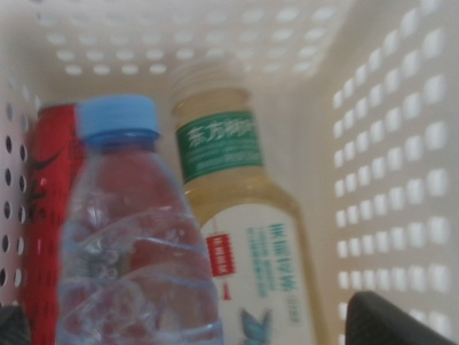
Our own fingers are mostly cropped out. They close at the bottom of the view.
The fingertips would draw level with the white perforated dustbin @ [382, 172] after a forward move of 115 millimeters.
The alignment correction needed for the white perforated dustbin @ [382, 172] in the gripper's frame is 86 millimeters right and 5 millimeters up.
